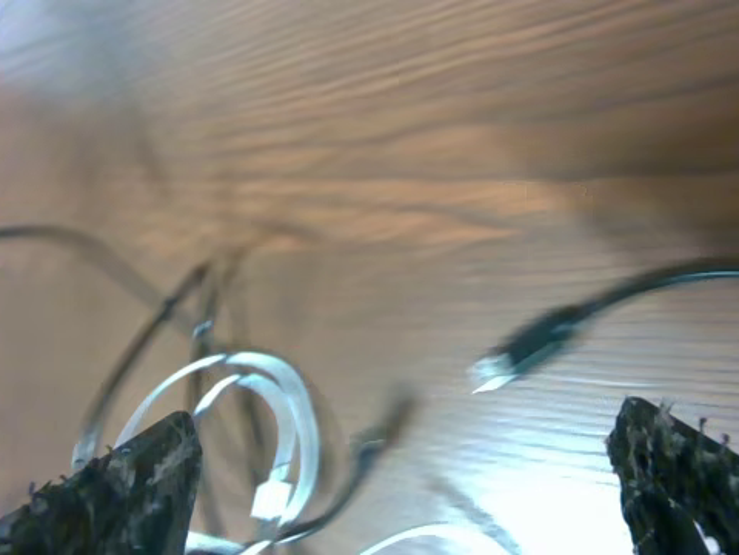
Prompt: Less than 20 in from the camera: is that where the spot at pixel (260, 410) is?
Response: yep

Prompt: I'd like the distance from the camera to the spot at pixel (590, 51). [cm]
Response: 19.1 cm

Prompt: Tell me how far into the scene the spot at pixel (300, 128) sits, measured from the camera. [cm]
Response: 27.8 cm

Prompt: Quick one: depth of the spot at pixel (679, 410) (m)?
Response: 0.165 m

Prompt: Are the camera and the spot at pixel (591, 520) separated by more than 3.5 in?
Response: yep

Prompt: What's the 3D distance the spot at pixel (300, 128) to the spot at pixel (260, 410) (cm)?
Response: 15.7 cm

